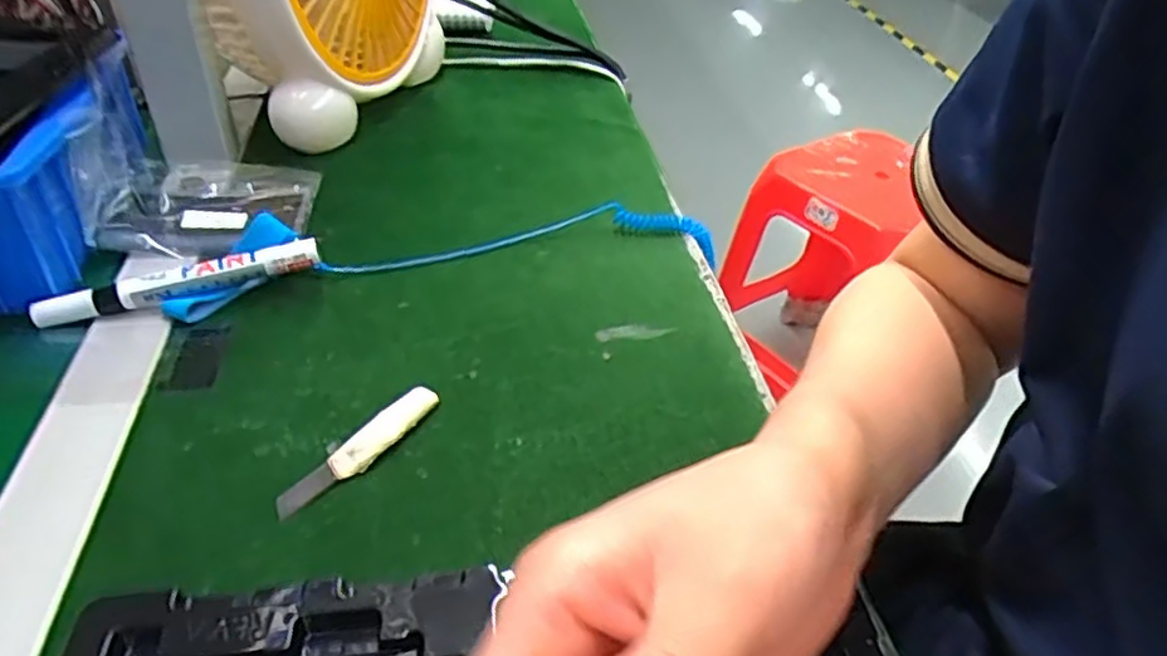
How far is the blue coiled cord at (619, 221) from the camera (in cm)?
47.1
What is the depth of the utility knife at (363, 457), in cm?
33.6
